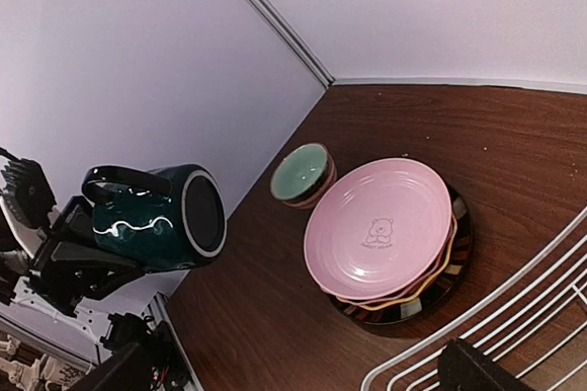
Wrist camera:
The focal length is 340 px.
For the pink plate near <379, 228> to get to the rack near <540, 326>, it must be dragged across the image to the right.
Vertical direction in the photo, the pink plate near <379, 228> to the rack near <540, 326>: down.
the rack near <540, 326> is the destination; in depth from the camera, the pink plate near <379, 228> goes closer
